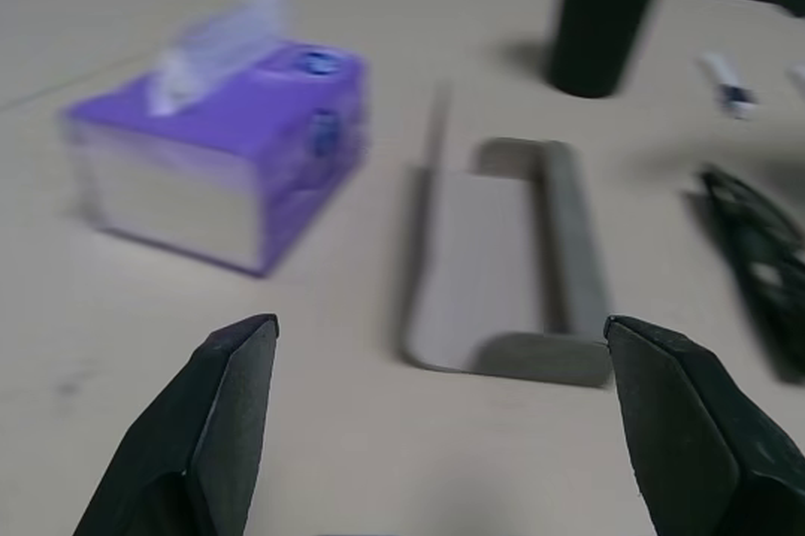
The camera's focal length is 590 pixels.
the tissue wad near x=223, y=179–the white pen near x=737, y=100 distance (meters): 0.409
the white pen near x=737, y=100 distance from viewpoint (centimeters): 45.4
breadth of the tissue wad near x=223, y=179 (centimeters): 8.5
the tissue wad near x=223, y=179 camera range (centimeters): 25.0
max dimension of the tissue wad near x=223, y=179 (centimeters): 15.7
